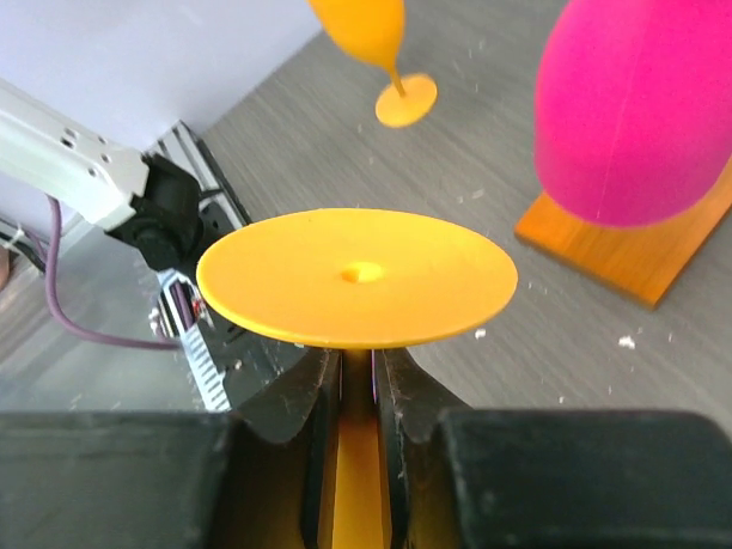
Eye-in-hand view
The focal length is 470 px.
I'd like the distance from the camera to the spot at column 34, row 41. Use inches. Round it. ~23 inches.
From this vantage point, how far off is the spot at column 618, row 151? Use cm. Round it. ~17 centimetres.
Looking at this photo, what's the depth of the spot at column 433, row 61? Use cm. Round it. ~55 centimetres.
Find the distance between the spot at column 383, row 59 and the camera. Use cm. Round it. ~47 centimetres.
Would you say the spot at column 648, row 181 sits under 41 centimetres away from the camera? Yes.
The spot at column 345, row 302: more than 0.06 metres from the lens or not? Yes.
